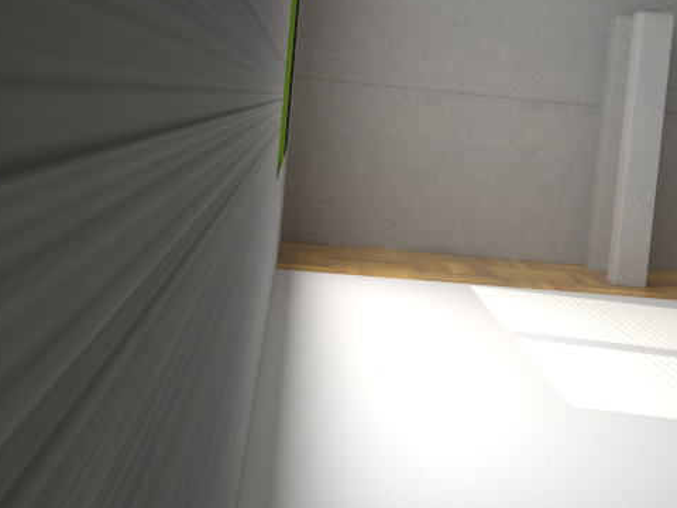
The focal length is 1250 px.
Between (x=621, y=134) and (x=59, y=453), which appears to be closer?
(x=59, y=453)

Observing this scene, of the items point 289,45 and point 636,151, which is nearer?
point 289,45

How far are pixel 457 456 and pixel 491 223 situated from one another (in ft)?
16.3

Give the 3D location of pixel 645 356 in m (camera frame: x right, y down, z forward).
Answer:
(1.32, 0.44, 5.32)

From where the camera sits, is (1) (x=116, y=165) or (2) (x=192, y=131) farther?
(2) (x=192, y=131)

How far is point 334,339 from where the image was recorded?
5.16m

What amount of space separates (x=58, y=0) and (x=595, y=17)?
824cm

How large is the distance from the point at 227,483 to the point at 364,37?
6304 millimetres

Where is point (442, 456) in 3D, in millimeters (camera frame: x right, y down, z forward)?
(297, 575, 3573)

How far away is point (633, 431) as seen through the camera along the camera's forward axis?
158 inches

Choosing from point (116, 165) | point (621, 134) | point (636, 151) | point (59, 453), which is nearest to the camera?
point (59, 453)

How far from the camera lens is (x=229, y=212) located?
145 centimetres

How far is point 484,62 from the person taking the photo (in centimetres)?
828

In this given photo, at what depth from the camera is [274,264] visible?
6.08m

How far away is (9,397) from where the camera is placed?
0.36m

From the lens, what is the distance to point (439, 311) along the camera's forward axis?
6060 mm

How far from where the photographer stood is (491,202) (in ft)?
27.6

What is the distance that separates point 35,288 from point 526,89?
8126 mm

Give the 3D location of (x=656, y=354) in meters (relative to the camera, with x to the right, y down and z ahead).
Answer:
(1.39, 0.44, 5.37)

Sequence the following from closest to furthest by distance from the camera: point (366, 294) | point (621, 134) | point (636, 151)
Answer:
point (366, 294) → point (636, 151) → point (621, 134)

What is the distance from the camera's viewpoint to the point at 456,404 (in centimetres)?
421

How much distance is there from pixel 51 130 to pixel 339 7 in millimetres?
7994

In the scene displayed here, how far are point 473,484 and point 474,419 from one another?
695 millimetres
